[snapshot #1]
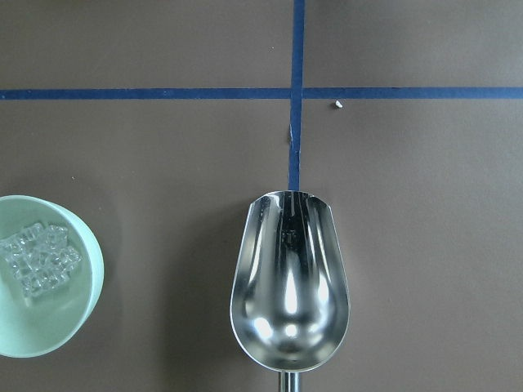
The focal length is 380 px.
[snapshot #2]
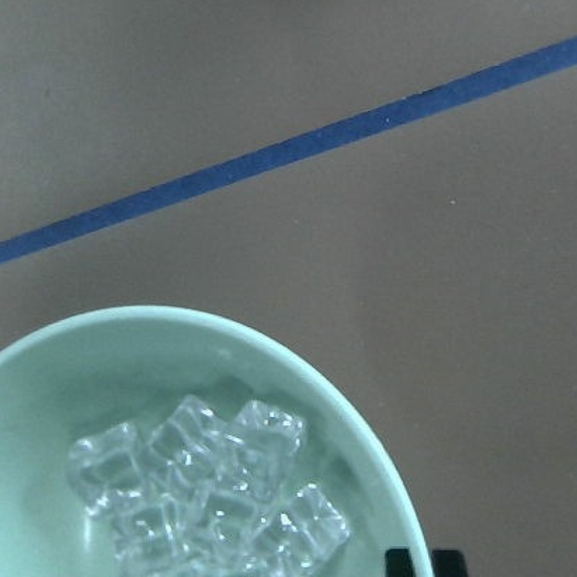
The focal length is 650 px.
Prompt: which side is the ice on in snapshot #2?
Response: Left

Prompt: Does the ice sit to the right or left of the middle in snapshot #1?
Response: Left

